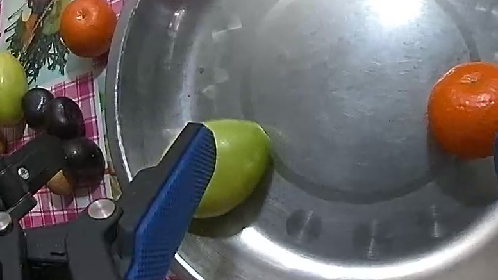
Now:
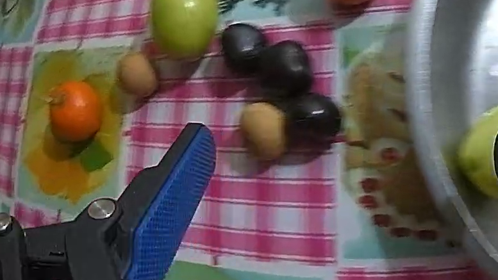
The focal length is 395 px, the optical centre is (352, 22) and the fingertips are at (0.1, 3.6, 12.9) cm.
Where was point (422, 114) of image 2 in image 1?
[115, 148]
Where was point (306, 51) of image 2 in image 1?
[76, 102]
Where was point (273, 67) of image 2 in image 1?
[51, 121]
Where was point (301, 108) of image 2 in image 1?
[65, 151]
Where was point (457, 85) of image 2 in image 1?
[171, 115]
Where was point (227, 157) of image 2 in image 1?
[45, 196]
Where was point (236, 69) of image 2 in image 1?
[36, 126]
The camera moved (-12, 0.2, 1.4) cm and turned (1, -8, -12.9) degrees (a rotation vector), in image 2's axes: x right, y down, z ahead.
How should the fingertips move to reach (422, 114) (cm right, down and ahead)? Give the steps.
Match in image 1: (115, 148)
Lens distortion: too large to triangulate
Estimated depth ~ 14.6 cm
Right of the camera ~ 2.7 cm
Down from the camera ~ 3.5 cm
Offset = (right, down, depth) - fingertips = (2.7, 3.5, 14.6) - (0.1, 3.6, 12.9) = (2.6, -0.1, 1.7) cm
If I closed now, would that point be between the fingertips? no
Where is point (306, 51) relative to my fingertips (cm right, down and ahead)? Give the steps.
Match in image 1: (76, 102)
Lens distortion: too large to triangulate
Estimated depth ~ 18.6 cm
Right of the camera = (x - centre x) * depth / focal length = (306 - 352) * 18.6 / 395 = -2.2 cm
Down from the camera = (y - centre y) * depth / focal length = (51 - 22) * 18.6 / 395 = 1.4 cm
Offset = (right, down, depth) - fingertips = (-2.2, 1.4, 18.6) - (0.1, 3.6, 12.9) = (-2.3, -2.2, 5.7) cm
If I closed now, would that point be between the fingertips? no
